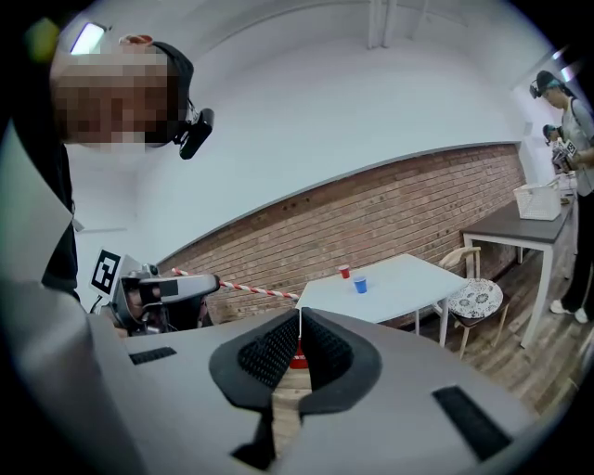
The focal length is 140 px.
Q: how far past the blue cup @ (x=361, y=286) is the red cup @ (x=345, y=272), depth-wise
A: 28.1 cm
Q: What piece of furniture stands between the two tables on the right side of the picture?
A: A chair
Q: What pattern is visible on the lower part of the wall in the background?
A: The lower part of the wall has a brick pattern.
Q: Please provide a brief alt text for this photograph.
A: A fisheye view from a gripper shows a room with tables, a chair and several people.
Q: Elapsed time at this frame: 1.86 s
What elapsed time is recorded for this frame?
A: The recorded elapsed time is 1.86 s.
